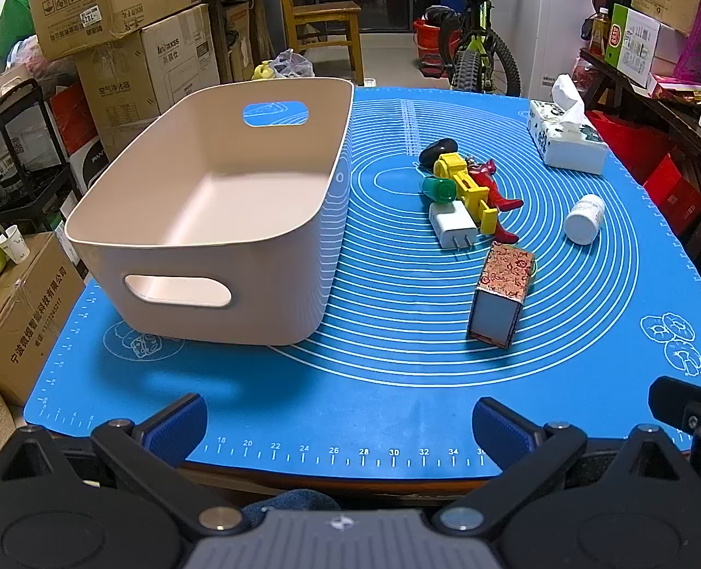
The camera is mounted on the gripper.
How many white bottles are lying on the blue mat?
There is one white bottle on the mat.
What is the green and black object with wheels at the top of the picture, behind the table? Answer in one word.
Bicycle
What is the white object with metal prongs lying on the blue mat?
It is a plug adapter.
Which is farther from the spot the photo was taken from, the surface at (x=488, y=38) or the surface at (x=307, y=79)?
surface at (x=488, y=38)
